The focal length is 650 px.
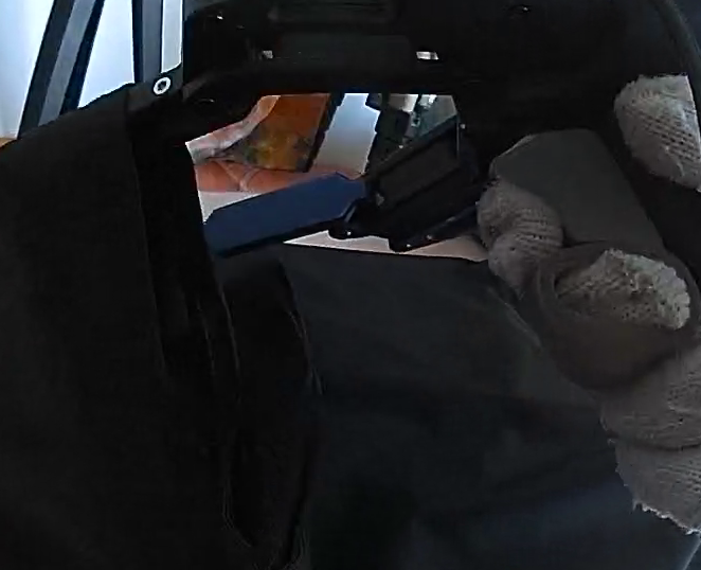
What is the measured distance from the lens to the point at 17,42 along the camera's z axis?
0.33 metres

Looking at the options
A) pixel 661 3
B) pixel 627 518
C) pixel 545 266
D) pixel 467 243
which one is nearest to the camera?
pixel 661 3

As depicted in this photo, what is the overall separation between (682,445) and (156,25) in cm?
28.7

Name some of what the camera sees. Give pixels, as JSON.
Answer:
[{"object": "black pants", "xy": [6, 556]}]

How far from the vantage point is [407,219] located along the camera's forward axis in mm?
218

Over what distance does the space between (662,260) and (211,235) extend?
0.15m

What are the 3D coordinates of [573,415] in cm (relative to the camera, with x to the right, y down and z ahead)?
(8.7, 4.6, 23.8)

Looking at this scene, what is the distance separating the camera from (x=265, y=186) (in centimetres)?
39.5

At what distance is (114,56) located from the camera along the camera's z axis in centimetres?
36.9

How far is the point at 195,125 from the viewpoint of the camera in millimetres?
154

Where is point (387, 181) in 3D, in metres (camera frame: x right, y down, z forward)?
(0.013, -0.035, 0.215)

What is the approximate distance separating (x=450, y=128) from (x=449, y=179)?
16 millimetres

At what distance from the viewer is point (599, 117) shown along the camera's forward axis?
135 millimetres

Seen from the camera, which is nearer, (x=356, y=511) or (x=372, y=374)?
(x=356, y=511)

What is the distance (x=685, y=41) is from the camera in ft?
0.34

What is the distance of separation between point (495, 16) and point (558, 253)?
5.1 centimetres

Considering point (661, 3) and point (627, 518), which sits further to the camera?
point (627, 518)

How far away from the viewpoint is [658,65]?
0.385 feet
